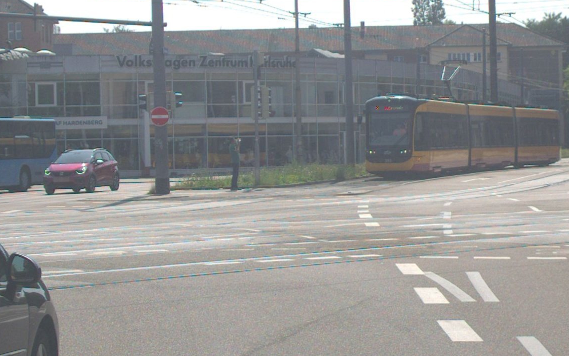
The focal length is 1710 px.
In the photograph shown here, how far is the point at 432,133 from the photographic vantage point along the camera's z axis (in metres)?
69.6

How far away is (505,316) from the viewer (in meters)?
15.7

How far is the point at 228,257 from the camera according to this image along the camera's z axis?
22.7 meters

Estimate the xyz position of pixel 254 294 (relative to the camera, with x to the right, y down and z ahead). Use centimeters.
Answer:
(-31, 119, 1759)

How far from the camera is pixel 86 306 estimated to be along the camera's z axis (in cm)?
1638

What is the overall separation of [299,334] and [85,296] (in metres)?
3.78

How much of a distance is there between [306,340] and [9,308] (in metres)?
6.18

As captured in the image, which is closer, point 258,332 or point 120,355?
point 120,355

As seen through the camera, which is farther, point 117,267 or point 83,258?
point 83,258

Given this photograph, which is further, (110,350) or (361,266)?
(361,266)

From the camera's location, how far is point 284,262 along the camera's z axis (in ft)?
70.7

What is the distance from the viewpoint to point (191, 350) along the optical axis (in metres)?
13.3

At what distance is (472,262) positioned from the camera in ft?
70.2

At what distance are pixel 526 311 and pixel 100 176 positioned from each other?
44639 millimetres

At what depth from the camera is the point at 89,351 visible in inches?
517

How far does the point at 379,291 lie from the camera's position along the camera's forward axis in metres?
17.8

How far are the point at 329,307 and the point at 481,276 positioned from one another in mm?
3412

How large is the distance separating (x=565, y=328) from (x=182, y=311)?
3608 millimetres

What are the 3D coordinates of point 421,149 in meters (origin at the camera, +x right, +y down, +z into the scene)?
(5.51, -1.15, 68.92)

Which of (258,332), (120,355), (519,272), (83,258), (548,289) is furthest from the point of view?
(83,258)

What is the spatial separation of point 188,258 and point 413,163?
46.9 meters

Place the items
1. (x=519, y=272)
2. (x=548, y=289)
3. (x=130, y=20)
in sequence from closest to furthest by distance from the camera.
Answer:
(x=548, y=289), (x=519, y=272), (x=130, y=20)

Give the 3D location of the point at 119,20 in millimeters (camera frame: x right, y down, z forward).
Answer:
(-5234, -4962, 54118)
